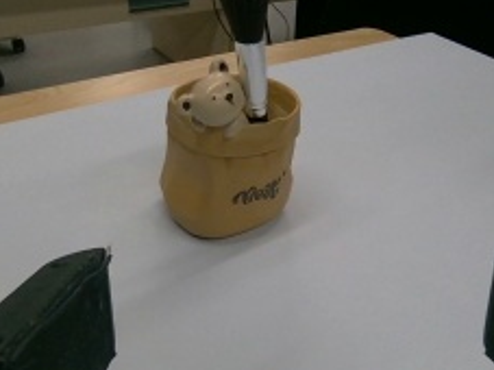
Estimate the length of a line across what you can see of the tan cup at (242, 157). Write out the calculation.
True size ≈ 7.4 cm
Edge pixels: (166, 157), (290, 157)
Apparent size = 290 - 166 = 124 px
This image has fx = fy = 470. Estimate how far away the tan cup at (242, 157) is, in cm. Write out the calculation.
Depth = focal length · true size / apparent size = 470 · 7.4 / 124 = 28.0 cm
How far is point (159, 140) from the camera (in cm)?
38.1
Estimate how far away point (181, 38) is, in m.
1.93
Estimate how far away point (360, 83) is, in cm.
50.2
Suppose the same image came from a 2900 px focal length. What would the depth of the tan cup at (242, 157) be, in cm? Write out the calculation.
Depth = focal length · true size / apparent size = 2900 · 7.4 / 124 = 173.1 cm
